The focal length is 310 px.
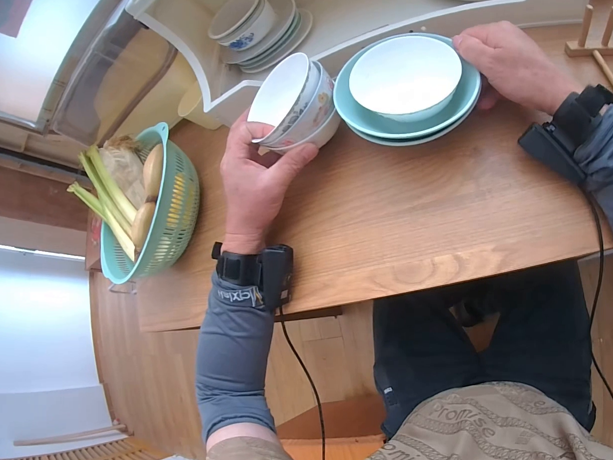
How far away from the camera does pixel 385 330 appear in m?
0.537

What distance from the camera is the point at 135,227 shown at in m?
0.420

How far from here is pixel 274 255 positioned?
0.332m

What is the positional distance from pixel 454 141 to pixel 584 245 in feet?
0.576

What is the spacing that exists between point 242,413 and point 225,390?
41 mm

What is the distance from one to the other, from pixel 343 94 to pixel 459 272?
21.2cm

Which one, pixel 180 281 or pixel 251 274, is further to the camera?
pixel 180 281

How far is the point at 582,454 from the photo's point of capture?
4.70 inches

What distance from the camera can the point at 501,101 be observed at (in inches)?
10.34

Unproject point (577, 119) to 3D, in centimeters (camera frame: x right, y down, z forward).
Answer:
(20.5, -9.9, 16.1)

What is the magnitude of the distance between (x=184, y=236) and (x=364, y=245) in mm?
288

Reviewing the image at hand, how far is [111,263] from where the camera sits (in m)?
0.494

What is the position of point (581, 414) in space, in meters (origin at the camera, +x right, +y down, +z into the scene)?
(0.479, 0.326, 0.303)

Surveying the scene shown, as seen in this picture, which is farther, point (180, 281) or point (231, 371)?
point (180, 281)

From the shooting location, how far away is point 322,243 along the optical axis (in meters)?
0.356

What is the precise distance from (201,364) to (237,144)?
26.5 cm

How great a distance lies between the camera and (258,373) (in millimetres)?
367

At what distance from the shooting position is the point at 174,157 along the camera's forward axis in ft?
1.392

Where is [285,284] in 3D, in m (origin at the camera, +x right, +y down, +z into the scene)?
(-0.024, 0.060, 0.340)

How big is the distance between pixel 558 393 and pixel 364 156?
19.73 inches
